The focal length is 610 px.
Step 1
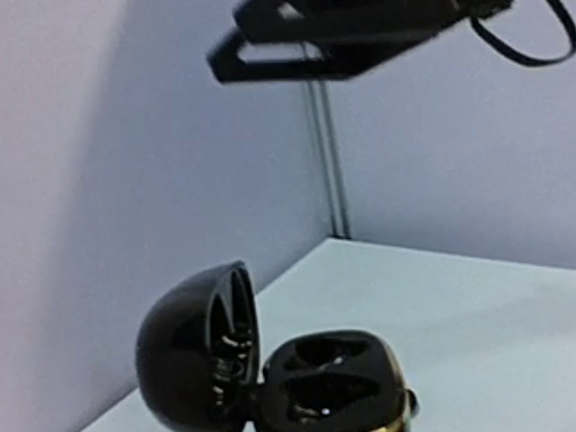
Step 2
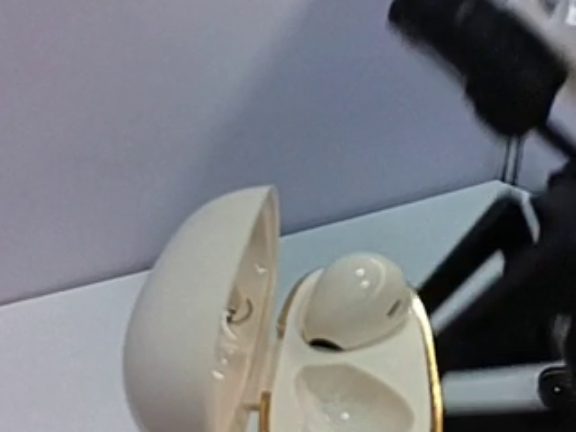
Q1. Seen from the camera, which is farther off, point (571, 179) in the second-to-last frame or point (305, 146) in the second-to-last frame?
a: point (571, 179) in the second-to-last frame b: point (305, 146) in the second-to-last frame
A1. b

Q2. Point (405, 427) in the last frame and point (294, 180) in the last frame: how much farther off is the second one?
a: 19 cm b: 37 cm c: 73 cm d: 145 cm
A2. c

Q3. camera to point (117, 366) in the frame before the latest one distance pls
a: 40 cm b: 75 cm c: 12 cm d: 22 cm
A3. b

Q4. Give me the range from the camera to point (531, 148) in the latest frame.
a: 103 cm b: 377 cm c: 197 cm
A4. a

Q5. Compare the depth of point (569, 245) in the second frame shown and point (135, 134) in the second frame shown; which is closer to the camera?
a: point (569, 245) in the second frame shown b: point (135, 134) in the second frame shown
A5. a

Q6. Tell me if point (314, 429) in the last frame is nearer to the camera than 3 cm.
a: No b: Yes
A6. a

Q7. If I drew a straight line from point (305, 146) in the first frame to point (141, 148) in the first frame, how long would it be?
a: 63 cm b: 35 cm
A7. b

